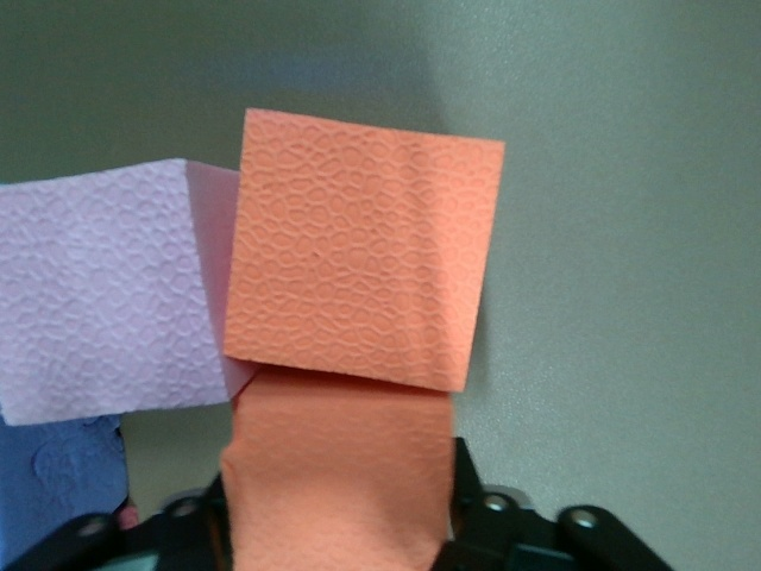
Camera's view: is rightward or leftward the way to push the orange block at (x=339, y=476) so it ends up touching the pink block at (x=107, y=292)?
leftward
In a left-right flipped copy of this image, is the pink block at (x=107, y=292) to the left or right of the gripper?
right
